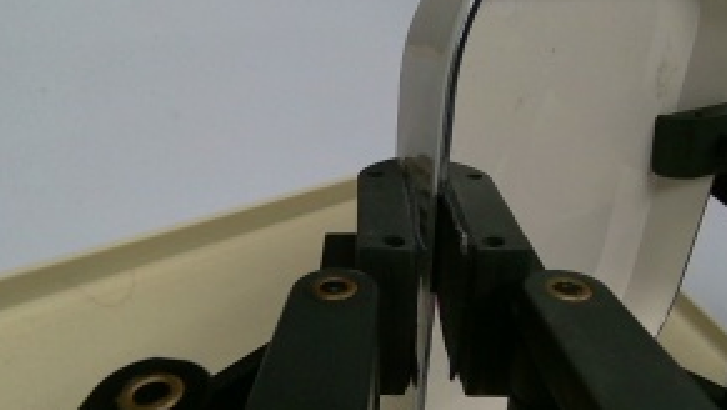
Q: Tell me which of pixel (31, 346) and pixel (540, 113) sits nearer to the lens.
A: pixel (540, 113)
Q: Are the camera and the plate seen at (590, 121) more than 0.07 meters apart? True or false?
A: True
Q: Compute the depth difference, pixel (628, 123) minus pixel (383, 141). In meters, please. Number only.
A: -0.178
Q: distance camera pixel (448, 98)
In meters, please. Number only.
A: 0.096
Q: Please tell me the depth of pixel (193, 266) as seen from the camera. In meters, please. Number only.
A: 0.235
